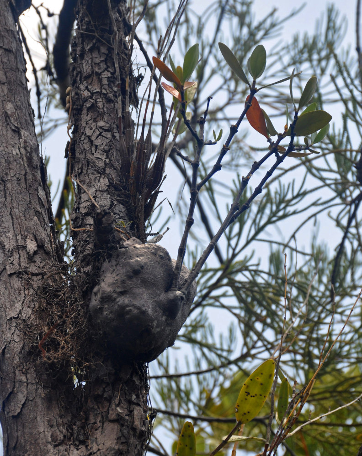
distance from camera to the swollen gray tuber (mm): 743
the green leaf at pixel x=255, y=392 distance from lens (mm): 790
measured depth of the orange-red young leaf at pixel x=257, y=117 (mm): 789
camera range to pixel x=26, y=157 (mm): 876
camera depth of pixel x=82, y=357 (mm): 767
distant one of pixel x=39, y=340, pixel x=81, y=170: pixel x=81, y=170
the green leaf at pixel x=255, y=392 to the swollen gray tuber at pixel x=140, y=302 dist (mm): 197
